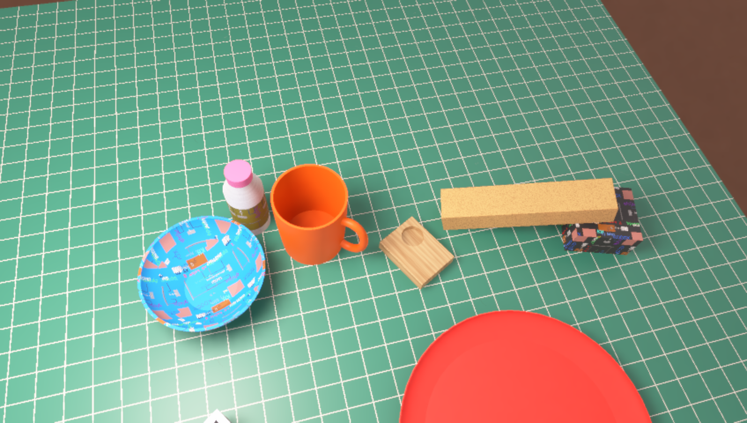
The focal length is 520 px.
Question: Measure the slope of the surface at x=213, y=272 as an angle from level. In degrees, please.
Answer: 0

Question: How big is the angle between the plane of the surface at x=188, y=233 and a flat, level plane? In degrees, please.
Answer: 59

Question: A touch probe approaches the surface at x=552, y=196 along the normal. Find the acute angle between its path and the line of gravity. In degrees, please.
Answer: 15

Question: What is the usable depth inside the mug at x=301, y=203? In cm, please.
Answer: 10

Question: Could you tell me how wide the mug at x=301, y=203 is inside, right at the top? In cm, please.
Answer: 8

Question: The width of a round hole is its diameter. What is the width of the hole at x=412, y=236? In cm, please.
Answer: 3

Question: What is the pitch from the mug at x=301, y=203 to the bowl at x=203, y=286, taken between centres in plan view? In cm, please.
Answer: 14

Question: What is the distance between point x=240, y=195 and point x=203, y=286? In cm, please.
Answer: 13

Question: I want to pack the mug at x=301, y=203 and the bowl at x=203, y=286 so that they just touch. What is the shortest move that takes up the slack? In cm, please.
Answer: 3

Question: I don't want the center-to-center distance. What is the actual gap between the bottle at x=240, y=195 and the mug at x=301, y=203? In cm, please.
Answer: 2

